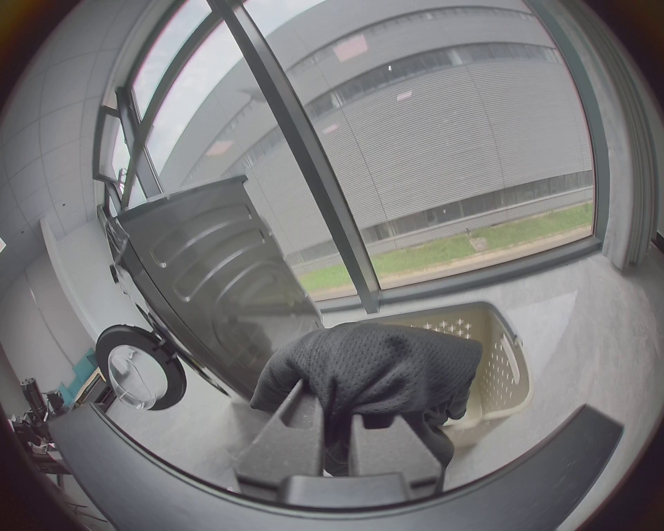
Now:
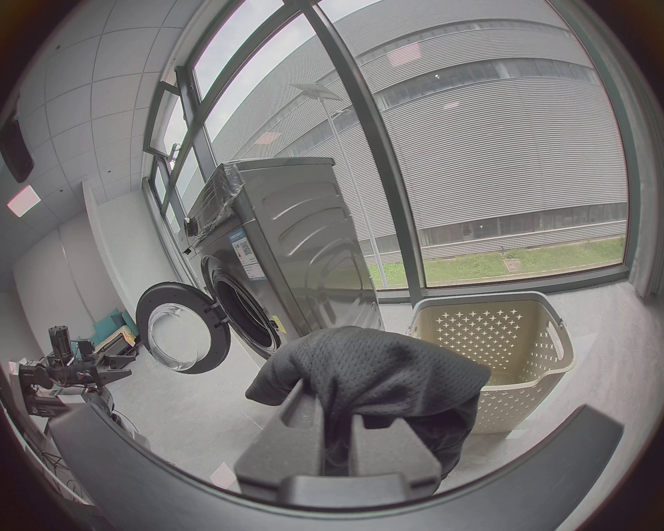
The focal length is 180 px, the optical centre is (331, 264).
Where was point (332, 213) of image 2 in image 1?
[246, 236]
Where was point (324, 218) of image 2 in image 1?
[233, 245]
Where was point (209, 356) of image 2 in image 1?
[169, 393]
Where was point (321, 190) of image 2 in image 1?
[227, 215]
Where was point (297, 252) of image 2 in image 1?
[199, 292]
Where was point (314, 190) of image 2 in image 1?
[217, 218]
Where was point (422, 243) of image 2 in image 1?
[367, 245]
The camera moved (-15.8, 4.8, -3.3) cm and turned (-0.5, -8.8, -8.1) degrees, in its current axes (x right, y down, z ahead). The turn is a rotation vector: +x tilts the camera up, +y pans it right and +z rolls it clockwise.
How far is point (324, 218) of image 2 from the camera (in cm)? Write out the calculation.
Same point in image 1: (233, 245)
Lens distortion: too large to triangulate
Depth: about 49.7 cm
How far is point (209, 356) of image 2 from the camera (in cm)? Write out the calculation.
Same point in image 1: (169, 393)
Lens distortion: too large to triangulate
Depth: about 66.5 cm
